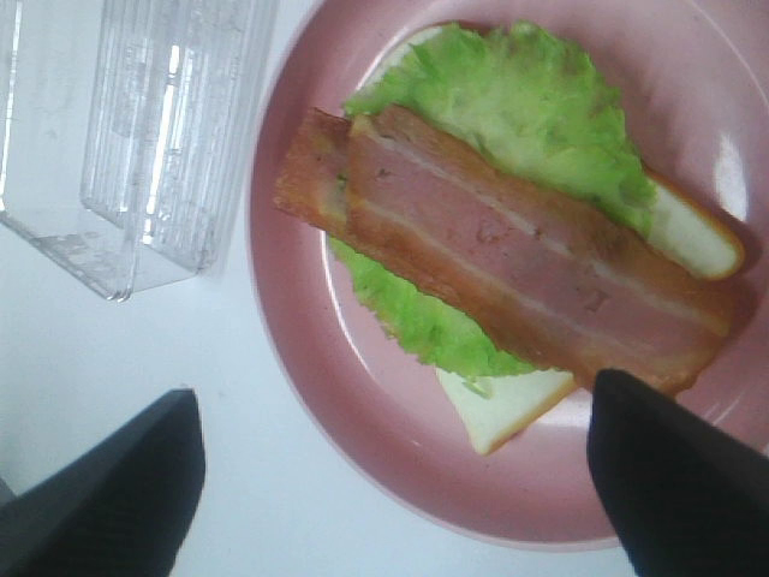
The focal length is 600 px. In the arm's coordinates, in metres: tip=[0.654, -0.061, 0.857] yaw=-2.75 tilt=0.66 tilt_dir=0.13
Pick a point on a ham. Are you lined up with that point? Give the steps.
Ham: pixel (561, 285)
Where the gripper would land if it went straight down: (533, 329)
Offset right in the image ≈ 0.007 m
Offset up in the image ≈ 0.013 m
Image right, in the arm's axes = (cos(yaw), sin(yaw)) = (cos(-2.75), sin(-2.75)) = (-0.924, -0.382)
Image up, in the arm's axes = (-sin(yaw), cos(yaw)) = (0.382, -0.924)
Move = offset right × image right + offset up × image up = 0.007 × (-0.924, -0.382) + 0.013 × (0.382, -0.924) = (-0.002, -0.015) m
Goal = tip + move = (0.654, -0.061) + (-0.002, -0.015) = (0.652, -0.076) m
Distance to move = √((-0.002)² + (-0.015)²) = 0.015 m
Lined up (within 0.02 m)? 0.015 < 0.02, so yes
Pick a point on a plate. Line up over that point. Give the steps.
Plate: pixel (685, 60)
Where the gripper would land if it went straight down: (533, 329)
Offset right in the image ≈ 0.028 m
Offset up in the image ≈ 0.078 m
Image right, in the arm's axes = (cos(yaw), sin(yaw)) = (cos(-2.75), sin(-2.75)) = (-0.924, -0.382)
Image up, in the arm's axes = (-sin(yaw), cos(yaw)) = (0.382, -0.924)
Move = offset right × image right + offset up × image up = 0.028 × (-0.924, -0.382) + 0.078 × (0.382, -0.924) = (0.004, -0.083) m
Goal = tip + move = (0.654, -0.061) + (0.004, -0.083) = (0.658, -0.144) m
Distance to move = √(0.004² + (-0.083)²) = 0.083 m
Already lined up (within 0.02 m)? 0.083 ≥ 0.02, so no
